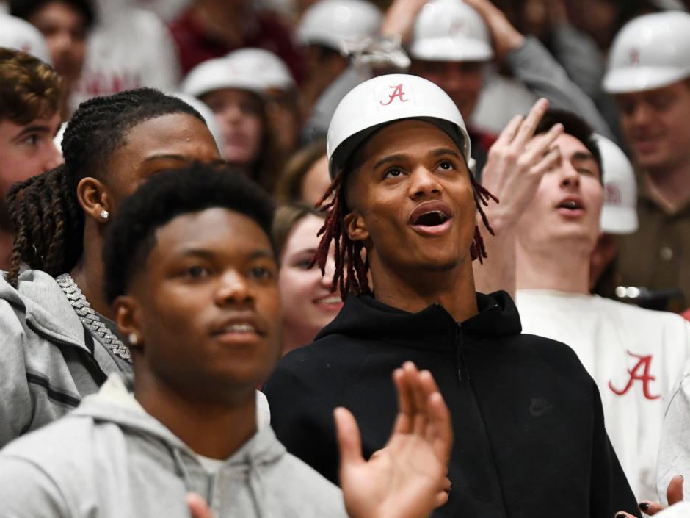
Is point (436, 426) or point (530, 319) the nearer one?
point (436, 426)

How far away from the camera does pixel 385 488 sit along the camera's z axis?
562 centimetres

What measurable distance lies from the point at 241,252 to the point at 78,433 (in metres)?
0.51

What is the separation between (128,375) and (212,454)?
462mm

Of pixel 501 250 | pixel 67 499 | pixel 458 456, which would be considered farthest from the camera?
pixel 501 250

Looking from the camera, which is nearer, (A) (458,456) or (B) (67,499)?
(B) (67,499)

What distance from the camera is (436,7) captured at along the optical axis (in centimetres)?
1363

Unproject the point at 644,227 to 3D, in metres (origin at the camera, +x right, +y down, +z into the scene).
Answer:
(1.50, -0.16, 13.62)

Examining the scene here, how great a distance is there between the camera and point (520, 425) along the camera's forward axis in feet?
23.5

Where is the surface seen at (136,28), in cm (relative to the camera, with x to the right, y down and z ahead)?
(-123, -136, 1602)

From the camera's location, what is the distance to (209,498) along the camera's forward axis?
213 inches

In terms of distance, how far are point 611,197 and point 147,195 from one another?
243 inches

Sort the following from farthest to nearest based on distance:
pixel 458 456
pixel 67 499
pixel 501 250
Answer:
pixel 501 250
pixel 458 456
pixel 67 499

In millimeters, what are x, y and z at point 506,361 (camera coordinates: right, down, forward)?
(441, 280, 7390)

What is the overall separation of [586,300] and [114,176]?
3.26m

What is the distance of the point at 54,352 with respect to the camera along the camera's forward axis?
683cm

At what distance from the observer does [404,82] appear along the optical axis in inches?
302

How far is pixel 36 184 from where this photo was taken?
7.77 metres

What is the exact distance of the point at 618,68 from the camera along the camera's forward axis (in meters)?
14.6

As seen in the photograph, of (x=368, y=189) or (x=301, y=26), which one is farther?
(x=301, y=26)

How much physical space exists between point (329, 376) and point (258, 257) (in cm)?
161

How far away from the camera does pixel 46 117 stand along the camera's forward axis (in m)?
8.48

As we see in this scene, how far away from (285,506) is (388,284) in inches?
79.7
